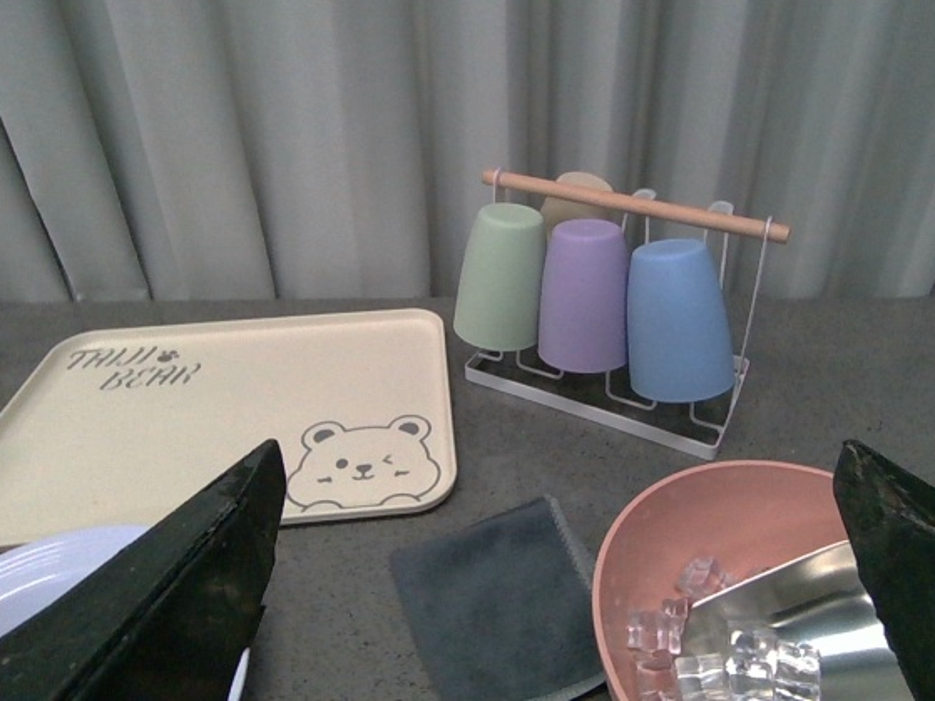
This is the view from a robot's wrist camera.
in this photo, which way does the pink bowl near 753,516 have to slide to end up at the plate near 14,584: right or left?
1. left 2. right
1
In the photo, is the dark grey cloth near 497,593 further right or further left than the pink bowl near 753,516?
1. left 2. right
1
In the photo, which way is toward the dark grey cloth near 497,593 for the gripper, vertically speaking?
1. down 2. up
1
